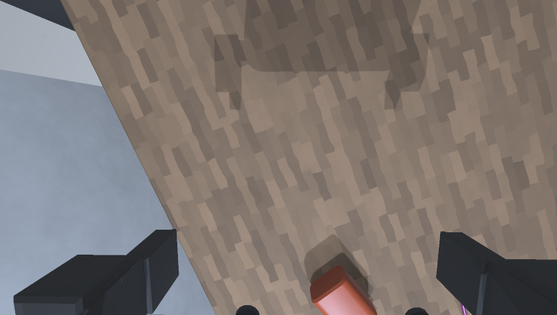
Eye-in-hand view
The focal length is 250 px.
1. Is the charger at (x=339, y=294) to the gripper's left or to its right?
Right.
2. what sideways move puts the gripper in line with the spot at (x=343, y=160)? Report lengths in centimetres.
4.3 centimetres to the right.
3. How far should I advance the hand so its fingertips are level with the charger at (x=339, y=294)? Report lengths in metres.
0.096 metres.
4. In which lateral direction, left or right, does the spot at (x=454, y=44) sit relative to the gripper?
Right.
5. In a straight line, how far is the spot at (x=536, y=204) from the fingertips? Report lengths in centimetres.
24.5 centimetres.
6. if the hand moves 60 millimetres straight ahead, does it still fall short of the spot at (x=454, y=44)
Yes.
